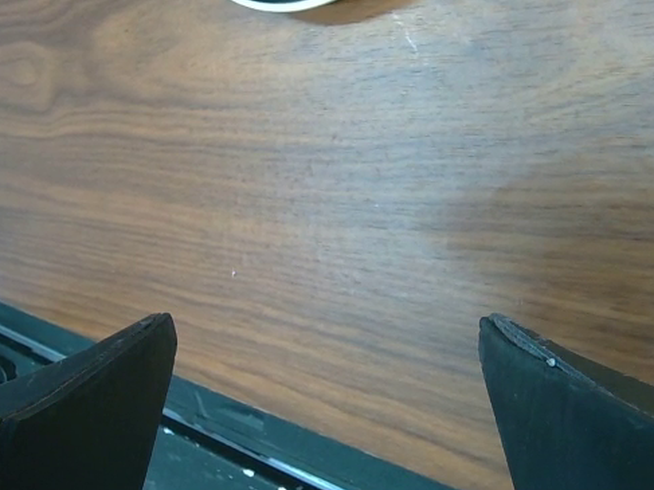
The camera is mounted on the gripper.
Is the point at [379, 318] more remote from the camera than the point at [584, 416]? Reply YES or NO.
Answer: YES
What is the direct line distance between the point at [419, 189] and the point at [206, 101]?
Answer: 120 millimeters
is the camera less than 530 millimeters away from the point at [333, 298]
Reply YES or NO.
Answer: YES
